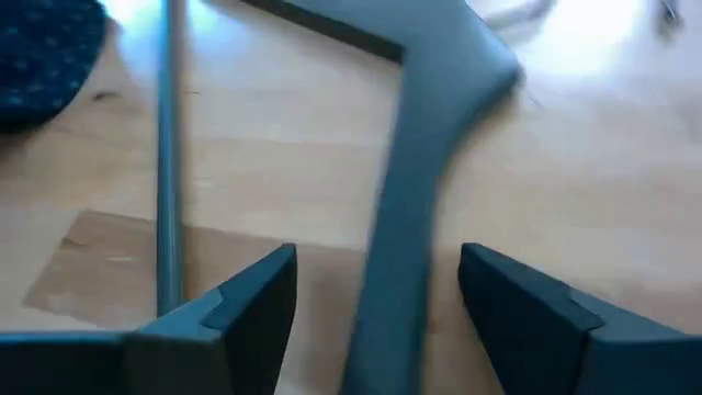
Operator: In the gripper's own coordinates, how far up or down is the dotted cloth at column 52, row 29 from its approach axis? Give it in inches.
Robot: Up by 3.0 inches
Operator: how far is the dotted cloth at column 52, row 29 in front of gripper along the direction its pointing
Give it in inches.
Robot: 5.3 inches
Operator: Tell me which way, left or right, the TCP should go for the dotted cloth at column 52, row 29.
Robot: Left
